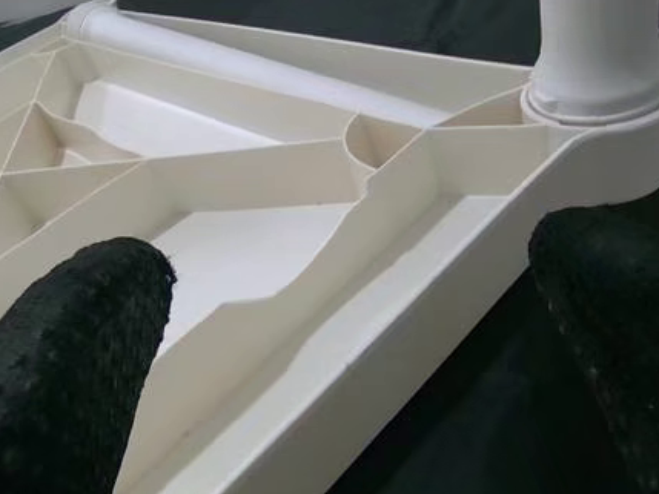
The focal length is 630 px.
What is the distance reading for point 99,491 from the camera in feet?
0.236

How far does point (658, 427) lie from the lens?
74 mm

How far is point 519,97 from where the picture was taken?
21.7 centimetres

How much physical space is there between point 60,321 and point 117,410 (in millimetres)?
16

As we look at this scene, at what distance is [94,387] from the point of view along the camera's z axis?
74 millimetres

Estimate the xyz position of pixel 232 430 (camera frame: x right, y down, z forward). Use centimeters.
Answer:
(-2.5, 4.8, 16.7)

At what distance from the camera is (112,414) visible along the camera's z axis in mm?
78

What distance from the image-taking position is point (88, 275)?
0.260 feet

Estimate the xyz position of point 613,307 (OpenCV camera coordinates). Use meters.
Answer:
(0.037, 0.008, 0.083)

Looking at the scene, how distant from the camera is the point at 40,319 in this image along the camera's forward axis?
70 millimetres

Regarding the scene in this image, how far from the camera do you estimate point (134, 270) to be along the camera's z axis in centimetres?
8.8

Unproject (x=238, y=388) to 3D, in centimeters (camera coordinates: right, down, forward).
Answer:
(-2.5, 3.9, 17.6)

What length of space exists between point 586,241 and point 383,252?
113 millimetres

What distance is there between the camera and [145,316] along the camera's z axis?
3.55 inches

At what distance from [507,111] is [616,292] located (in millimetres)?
148

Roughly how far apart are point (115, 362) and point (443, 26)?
1.228 ft

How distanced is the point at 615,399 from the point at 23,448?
0.069m
